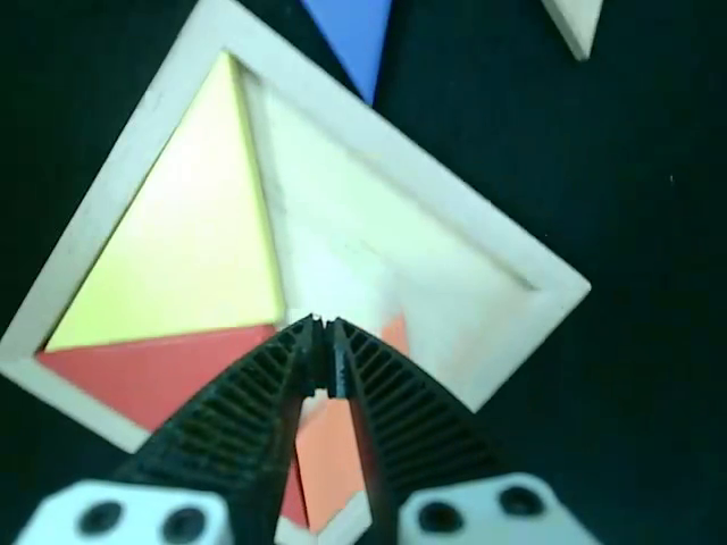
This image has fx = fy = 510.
Of pixel (723, 234) and pixel (674, 487), which sits deeper in the scene? Answer: Pixel (674, 487)
does the camera sit more than 33 cm from the wooden tray at (131, 170)
Return a boolean. Answer: False
please estimate depth for pixel (686, 116)
Report lengths in centimeters. Round it. Answer: Around 13 cm
How far is the wooden tray at (131, 170) located from pixel (674, 487)? Report lengths in centimeters. Round it. Answer: Around 18 cm
please estimate depth for pixel (358, 237)
Report lengths in centimeters. Round it. Answer: Around 14 cm
